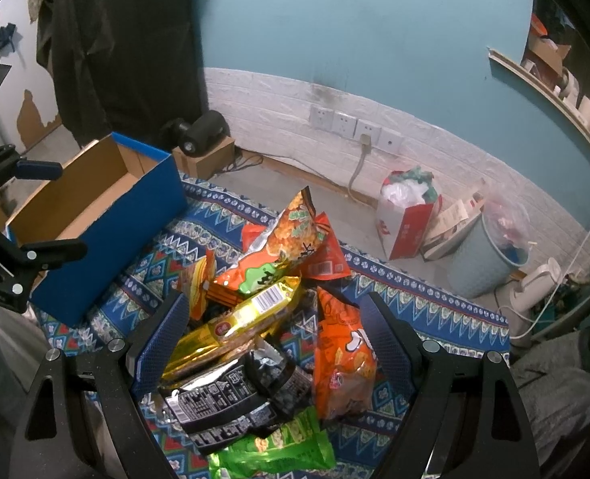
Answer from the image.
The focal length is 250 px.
The camera is separated from point (274,186) by 39 inches.
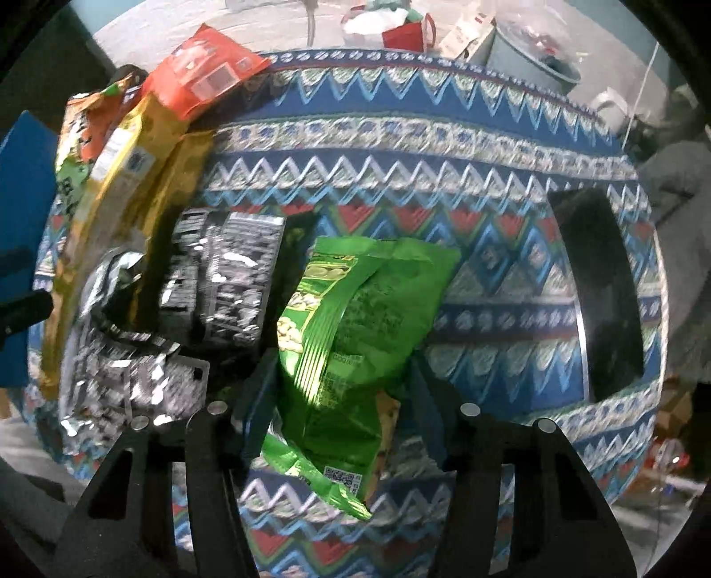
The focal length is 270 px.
The camera is separated from point (194,218) by 5 inches.
